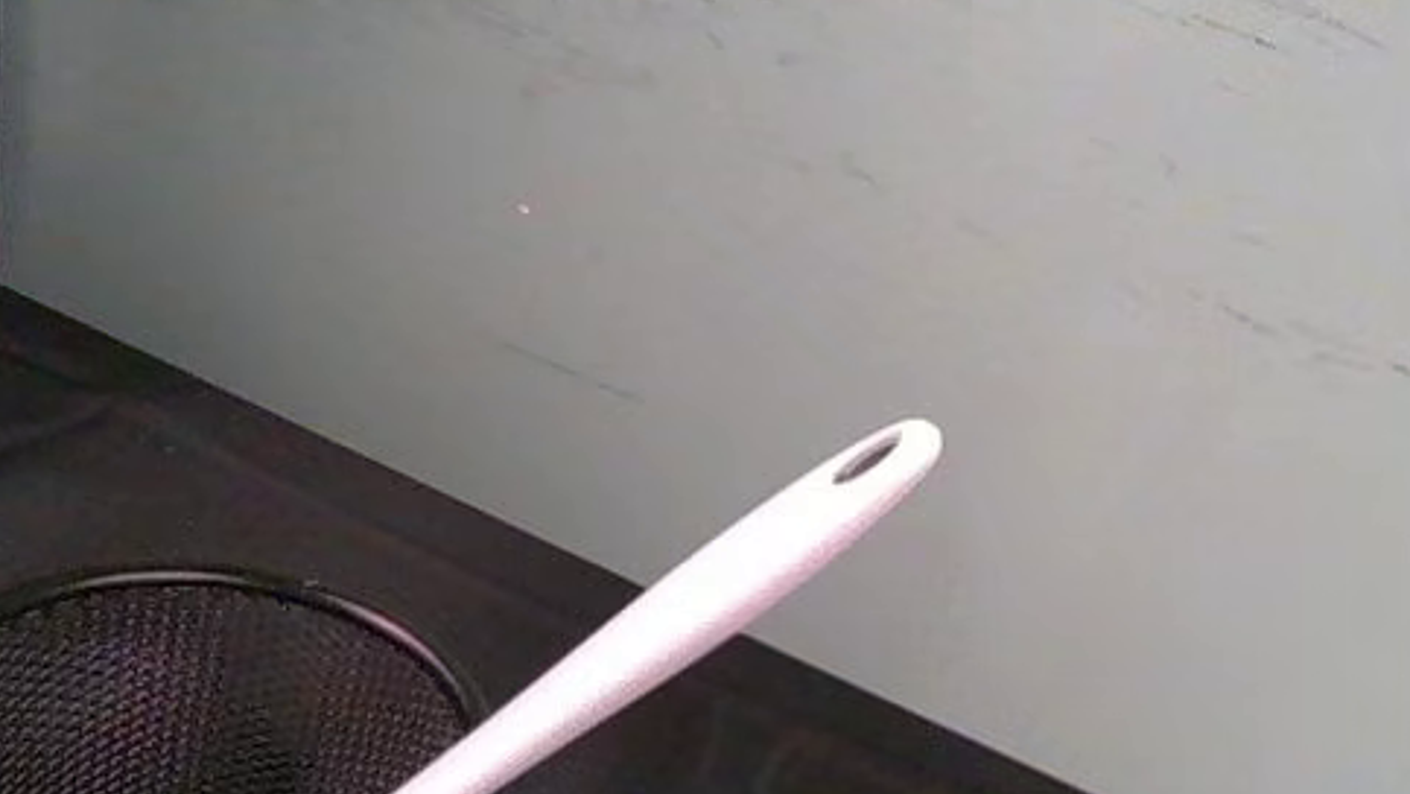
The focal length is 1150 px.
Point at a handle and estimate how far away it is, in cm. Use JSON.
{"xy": [772, 547], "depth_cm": 15.9}
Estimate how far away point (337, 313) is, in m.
0.81
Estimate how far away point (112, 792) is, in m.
0.21
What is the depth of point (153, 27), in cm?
77.9
